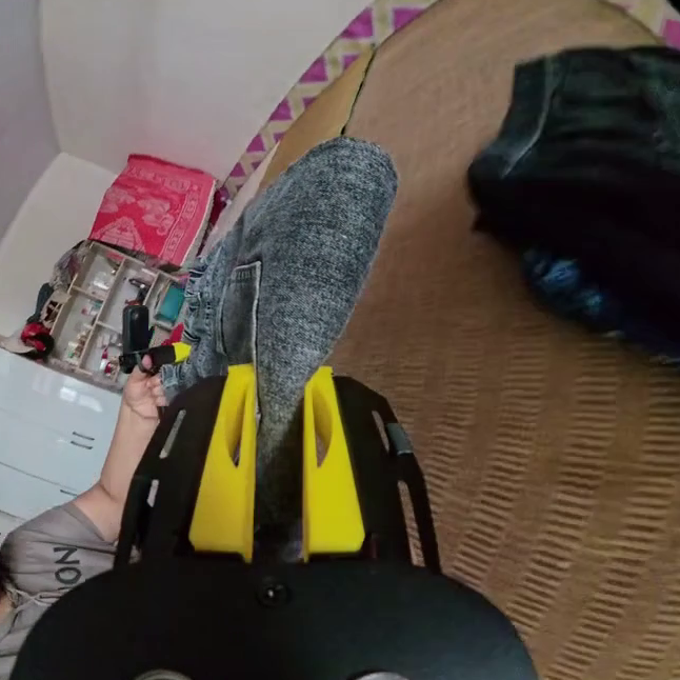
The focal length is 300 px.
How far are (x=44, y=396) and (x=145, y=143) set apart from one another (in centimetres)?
269.0

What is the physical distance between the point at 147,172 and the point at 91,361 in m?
2.172

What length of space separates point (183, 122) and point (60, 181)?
1.904 metres

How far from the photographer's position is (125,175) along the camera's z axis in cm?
233.9

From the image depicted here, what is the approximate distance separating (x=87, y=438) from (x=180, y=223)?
232.4 centimetres

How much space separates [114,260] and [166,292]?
714 millimetres

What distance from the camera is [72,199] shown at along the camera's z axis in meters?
2.356

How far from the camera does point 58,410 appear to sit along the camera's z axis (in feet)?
6.140

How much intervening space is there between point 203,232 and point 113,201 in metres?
1.035

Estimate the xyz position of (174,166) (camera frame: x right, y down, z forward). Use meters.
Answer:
(-1.662, -1.894, 2.577)

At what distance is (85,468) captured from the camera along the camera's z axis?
1949 mm

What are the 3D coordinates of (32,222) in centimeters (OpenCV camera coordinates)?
(-334.8, -146.1, 205.1)

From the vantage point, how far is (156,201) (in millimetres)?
2522

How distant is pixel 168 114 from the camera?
1944mm

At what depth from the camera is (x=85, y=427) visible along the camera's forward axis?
2.010 meters

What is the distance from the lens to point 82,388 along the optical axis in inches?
80.45

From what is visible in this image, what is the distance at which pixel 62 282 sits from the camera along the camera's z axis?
2.223 metres

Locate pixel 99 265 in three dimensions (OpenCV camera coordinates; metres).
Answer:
(-2.570, -0.884, 2.535)
